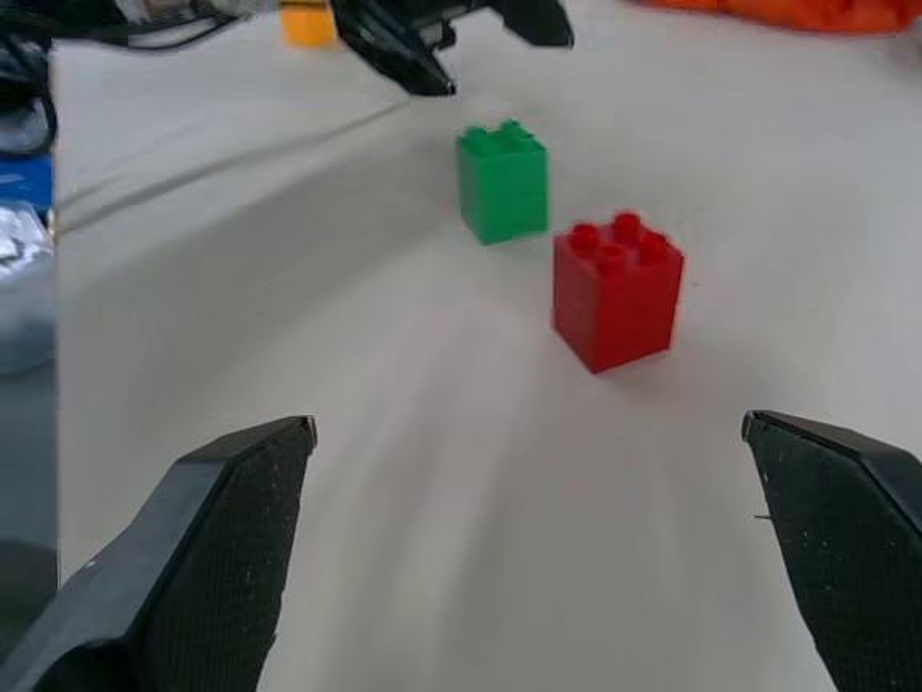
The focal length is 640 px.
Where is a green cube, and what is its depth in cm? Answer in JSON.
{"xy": [503, 164], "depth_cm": 25.3}
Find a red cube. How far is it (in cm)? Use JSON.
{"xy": [620, 268], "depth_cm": 18.7}
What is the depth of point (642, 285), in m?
0.191
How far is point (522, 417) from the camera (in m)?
0.194
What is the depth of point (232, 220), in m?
0.300
